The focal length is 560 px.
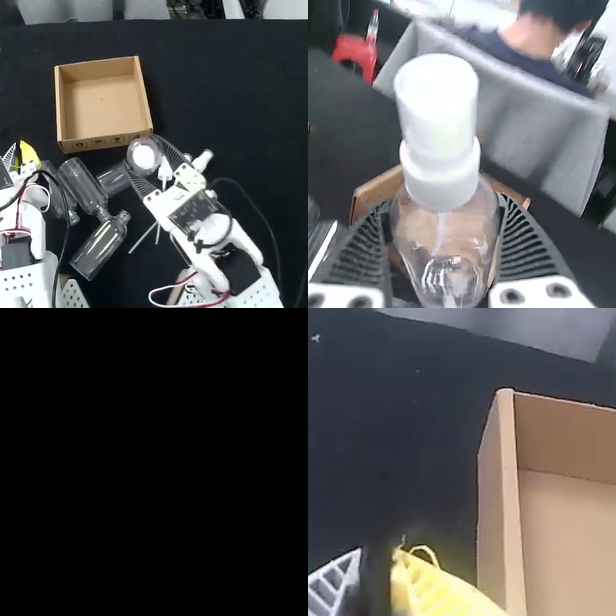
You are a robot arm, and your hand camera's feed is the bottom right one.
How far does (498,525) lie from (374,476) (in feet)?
0.336

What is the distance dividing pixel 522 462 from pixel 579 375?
150mm

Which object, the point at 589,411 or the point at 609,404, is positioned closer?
the point at 589,411

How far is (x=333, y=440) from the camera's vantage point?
33.6 centimetres

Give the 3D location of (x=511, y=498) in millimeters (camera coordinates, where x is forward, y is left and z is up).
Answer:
(248, -22, -16)

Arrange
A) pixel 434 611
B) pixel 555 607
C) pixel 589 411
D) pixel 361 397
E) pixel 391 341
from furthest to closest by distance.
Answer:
1. pixel 391 341
2. pixel 361 397
3. pixel 589 411
4. pixel 555 607
5. pixel 434 611

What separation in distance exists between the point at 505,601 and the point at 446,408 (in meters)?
0.206

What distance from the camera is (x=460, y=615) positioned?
0.107 m

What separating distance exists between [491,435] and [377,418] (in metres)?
0.089

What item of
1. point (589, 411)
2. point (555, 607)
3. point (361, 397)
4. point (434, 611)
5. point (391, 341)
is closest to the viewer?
point (434, 611)

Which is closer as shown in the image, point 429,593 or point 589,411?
point 429,593

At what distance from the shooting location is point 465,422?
1.251 feet

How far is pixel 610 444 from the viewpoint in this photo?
0.323 metres

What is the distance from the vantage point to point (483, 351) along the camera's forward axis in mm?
459

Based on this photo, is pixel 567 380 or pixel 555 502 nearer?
pixel 555 502

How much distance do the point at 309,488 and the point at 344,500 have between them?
2.1cm

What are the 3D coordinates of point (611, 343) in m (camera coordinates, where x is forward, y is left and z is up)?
(0.579, -0.151, 0.120)

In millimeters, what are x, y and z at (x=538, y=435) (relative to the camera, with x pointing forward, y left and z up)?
(324, -44, 15)

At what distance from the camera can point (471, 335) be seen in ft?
1.563

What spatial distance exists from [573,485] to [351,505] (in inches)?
5.08

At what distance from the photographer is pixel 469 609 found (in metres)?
0.108

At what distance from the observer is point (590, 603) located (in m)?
0.275

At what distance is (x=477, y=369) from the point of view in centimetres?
43.6
